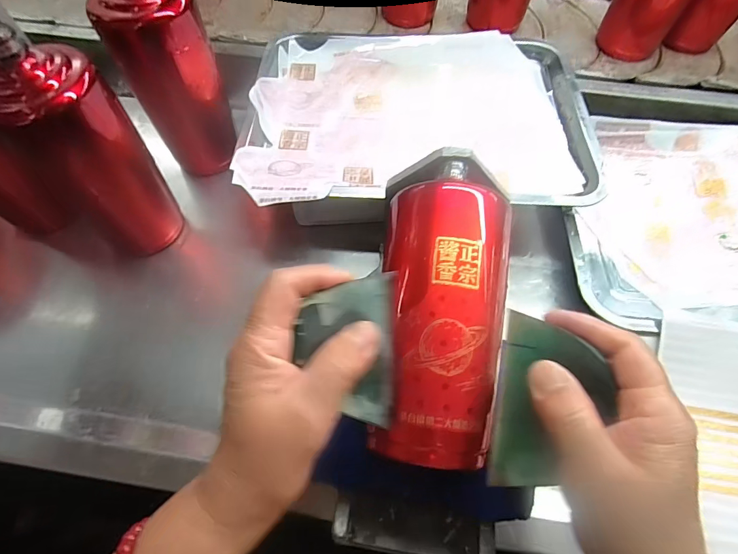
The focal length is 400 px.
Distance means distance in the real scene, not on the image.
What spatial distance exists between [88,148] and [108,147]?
0.047 feet

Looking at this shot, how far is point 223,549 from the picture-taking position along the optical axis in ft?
0.599

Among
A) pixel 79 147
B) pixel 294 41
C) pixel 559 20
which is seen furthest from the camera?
pixel 559 20

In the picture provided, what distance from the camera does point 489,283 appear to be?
25.4cm

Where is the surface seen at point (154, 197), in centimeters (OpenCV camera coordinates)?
(-20.4, -7.6, 37.7)

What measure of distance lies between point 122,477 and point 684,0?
73.7 cm

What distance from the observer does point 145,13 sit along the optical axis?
0.329 metres

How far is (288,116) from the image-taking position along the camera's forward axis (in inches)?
16.52

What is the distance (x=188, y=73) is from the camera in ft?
1.188

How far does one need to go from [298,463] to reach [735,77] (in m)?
0.681

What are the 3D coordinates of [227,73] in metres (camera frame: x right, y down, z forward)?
(-0.180, -0.258, 0.503)

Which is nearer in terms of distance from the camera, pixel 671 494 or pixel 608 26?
pixel 671 494

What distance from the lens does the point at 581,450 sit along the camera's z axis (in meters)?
0.178

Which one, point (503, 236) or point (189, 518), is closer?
point (189, 518)

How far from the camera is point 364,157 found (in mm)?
397

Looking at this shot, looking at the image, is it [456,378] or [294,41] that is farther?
[294,41]

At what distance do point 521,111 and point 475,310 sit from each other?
1.005 ft

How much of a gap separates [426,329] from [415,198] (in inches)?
3.70

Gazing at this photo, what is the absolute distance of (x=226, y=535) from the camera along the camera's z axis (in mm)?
183

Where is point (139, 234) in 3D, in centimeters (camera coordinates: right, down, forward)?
(-22.1, -4.1, 38.2)

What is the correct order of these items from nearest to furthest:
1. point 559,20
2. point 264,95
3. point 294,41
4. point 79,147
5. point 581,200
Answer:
1. point 79,147
2. point 581,200
3. point 264,95
4. point 294,41
5. point 559,20

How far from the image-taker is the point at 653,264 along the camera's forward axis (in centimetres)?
46.7

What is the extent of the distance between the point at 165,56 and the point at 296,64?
6.54 inches
